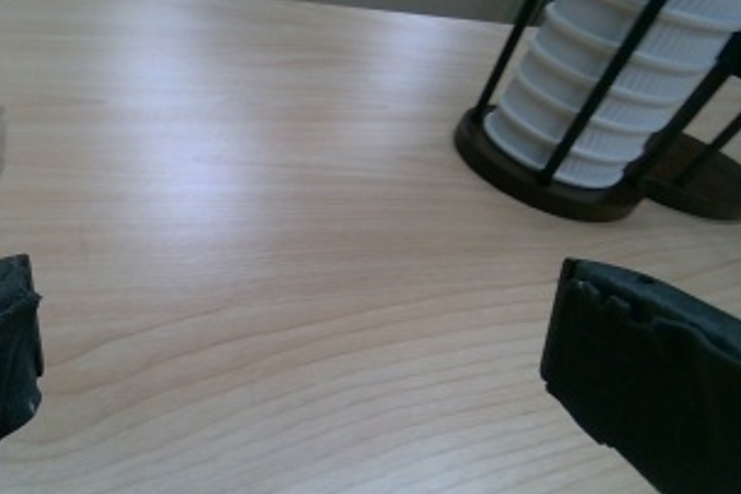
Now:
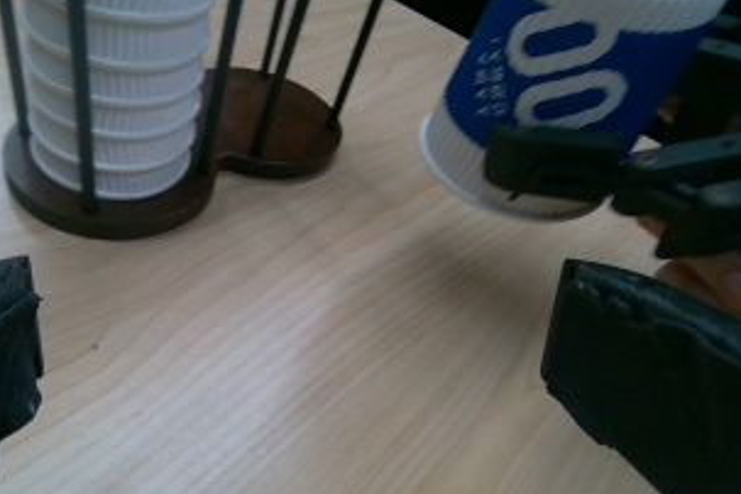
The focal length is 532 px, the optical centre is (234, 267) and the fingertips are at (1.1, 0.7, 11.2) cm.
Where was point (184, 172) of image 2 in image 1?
[618, 180]
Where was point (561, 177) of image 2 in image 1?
out of view
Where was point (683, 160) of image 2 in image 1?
out of view
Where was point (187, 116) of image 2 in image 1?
[656, 125]
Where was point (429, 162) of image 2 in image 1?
out of view
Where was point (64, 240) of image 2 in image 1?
[512, 203]
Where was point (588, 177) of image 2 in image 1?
out of view
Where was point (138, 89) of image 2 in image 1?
[647, 84]
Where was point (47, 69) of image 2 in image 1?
[559, 53]
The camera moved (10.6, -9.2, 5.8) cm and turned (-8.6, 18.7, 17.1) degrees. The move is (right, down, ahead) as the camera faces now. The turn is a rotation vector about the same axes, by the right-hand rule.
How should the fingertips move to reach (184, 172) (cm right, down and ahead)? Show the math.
In image 1: (618, 180)
Lens distortion: small
Without the rotation = (618, 180) rotated by (8.6, -18.7, -17.1) degrees = (364, 40)
Shift in x = 364 - 184 = 180 px
Pixels from centre = 364 - 234 = 130 px
Depth = (focal length * move right - pixels from centre * move ahead) / shift = (532 * 10.6 - 130 * 5.8) / 180 = (5639.2 - 754) / 180 = 4885.2 / 180 = 27.1 cm
Right of the camera = (x - centre x) * depth / focal length = (184 - 234) * 27.1 / 532 = -2.5 cm
Down from the camera = (y - centre y) * depth / focal length = (172 - 267) * 27.1 / 532 = -4.8 cm
From the fingertips = (right, down, depth) - fingertips = (-2.5, -4.8, 27.1) - (1.1, 0.7, 11.2) = (-3.6, -5.5, 15.9) cm
Between the fingers? no
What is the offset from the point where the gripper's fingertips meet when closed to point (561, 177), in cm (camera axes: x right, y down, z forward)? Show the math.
In image 1: out of view, so can't triangulate
Depth ~ 17.6 cm
Right of the camera = (x - centre x) * depth / focal length = (561 - 234) * 17.6 / 532 = 10.8 cm
Down from the camera = (y - centre y) * depth / focal length = (177 - 267) * 17.6 / 532 = -3.0 cm
From the fingertips = (right, down, depth) - fingertips = (10.8, -3.0, 17.6) - (1.1, 0.7, 11.2) = (9.7, -3.7, 6.4) cm
Between the fingers? no
